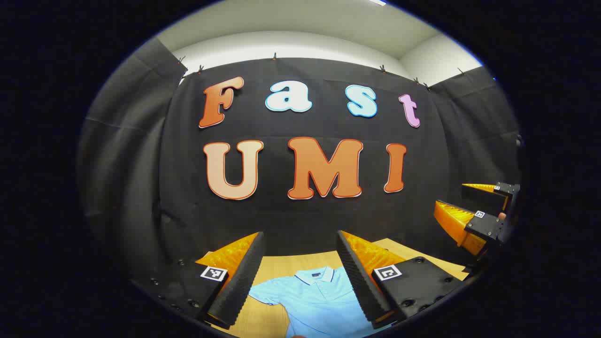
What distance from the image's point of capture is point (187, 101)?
70.5 centimetres

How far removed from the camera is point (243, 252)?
0.332 ft

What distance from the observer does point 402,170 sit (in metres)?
0.75

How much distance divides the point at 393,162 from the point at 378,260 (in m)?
0.83

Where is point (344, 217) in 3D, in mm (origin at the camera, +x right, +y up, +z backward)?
(233, -268, -724)

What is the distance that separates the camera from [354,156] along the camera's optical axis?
72.9cm

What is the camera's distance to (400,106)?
30.28 inches

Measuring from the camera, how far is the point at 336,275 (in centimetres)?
46.6

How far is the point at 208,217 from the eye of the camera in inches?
27.12

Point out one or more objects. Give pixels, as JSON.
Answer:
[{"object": "blue shirt", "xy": [319, 300]}]

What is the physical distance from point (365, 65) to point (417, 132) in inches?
26.79

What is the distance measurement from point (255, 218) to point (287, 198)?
207 mm

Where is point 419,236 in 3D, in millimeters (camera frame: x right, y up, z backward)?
(903, -556, -764)

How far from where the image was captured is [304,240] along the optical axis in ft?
2.34

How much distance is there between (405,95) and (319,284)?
4.610 feet

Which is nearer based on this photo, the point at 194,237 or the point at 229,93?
the point at 194,237

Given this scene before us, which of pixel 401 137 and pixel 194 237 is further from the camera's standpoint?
pixel 401 137
